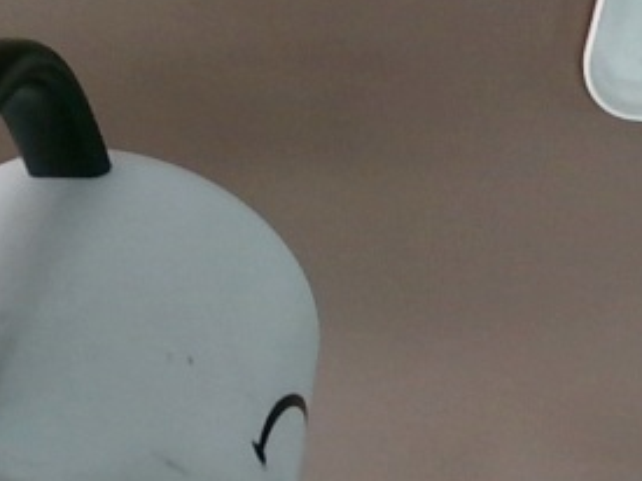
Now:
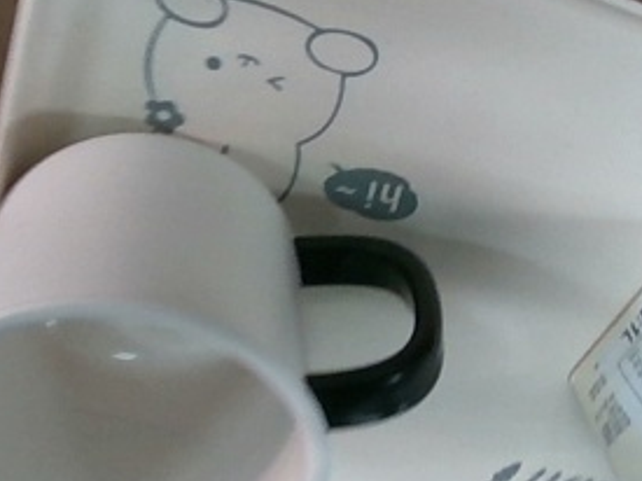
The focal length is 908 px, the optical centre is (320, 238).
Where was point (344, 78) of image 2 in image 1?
out of view
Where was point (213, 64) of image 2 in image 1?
out of view
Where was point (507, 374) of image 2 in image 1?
out of view
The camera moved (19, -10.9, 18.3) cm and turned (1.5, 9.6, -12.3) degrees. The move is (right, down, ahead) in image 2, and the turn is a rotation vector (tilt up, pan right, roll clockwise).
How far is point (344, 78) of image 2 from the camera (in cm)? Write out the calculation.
Same point in image 1: out of view, so can't triangulate
Depth by eye ≈ 24.6 cm
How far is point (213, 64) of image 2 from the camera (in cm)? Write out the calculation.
Same point in image 1: out of view, so can't triangulate
Depth by eye ≈ 24.1 cm
